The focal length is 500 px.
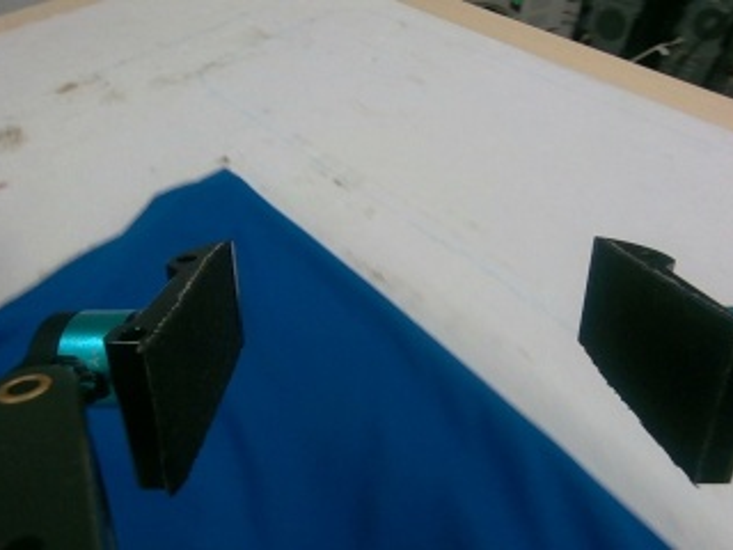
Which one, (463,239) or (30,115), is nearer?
(463,239)

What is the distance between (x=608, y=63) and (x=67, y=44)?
1.451 feet

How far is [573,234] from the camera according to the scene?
0.850 feet

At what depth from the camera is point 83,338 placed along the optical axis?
0.076m

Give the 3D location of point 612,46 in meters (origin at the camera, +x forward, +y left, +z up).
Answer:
(1.401, -0.694, 0.644)

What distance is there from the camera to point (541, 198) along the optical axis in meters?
0.278

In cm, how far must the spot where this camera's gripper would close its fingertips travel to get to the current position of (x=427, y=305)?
12.1

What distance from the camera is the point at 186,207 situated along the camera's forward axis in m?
0.273

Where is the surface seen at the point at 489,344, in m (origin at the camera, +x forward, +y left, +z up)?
(0.218, -0.053, -0.030)

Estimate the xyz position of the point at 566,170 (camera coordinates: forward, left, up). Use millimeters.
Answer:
(293, -118, 61)

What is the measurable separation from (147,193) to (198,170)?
0.033 meters

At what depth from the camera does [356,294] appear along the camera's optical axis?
0.232 m

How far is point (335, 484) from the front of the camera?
179 millimetres

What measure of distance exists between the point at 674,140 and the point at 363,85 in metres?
0.208

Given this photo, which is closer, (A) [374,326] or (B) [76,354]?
(B) [76,354]

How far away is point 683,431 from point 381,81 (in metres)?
0.334

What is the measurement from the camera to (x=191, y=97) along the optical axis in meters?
0.358

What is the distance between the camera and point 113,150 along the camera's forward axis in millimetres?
319

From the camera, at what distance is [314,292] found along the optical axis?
23.5 centimetres

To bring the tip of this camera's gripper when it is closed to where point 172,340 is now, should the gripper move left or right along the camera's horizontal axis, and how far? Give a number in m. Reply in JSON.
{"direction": "left", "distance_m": 0.037}

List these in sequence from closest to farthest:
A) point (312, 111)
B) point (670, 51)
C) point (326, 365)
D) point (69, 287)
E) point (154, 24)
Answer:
1. point (326, 365)
2. point (69, 287)
3. point (312, 111)
4. point (154, 24)
5. point (670, 51)

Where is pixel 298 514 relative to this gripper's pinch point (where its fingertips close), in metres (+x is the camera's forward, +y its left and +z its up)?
(0.061, 0.031, -0.077)

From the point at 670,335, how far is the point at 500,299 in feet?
0.503

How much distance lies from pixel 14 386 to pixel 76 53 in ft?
1.452

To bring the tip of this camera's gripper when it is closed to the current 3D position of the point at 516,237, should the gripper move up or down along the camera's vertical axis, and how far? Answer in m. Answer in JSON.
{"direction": "up", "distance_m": 0.026}

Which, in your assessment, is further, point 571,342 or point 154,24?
point 154,24

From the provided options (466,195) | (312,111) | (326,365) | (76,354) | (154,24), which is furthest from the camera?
(154,24)
